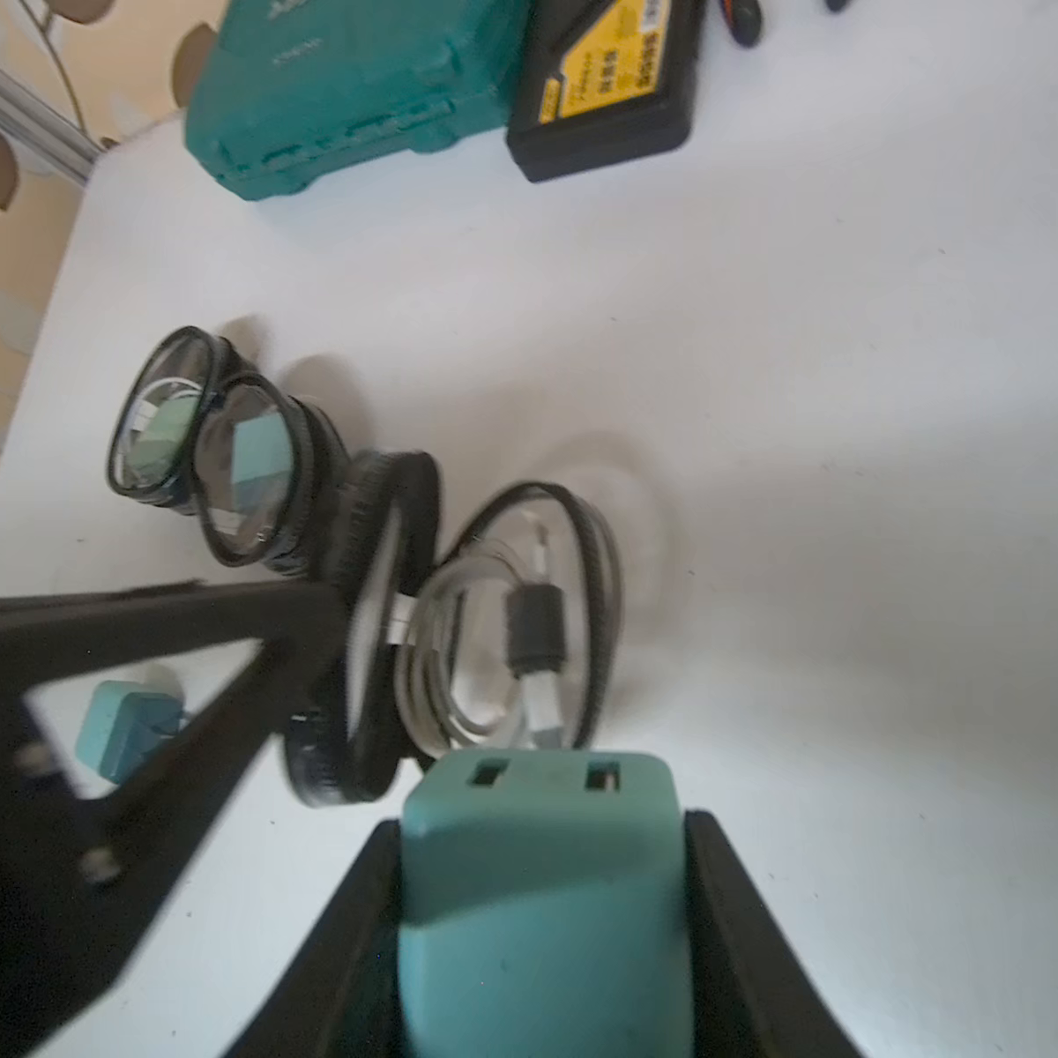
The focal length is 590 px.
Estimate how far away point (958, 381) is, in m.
0.199
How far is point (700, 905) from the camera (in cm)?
7.8
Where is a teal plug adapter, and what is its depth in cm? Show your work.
Location: (543, 881)
Edge pixels: (400, 903), (688, 903)
Span in pixels = 688 − 400 = 288 px
Actual span ≈ 3.8 cm
Distance from the camera = focal length × actual span ÷ span in pixels = 590 × 3.8 ÷ 288 = 7.8 cm
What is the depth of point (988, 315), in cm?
20.1
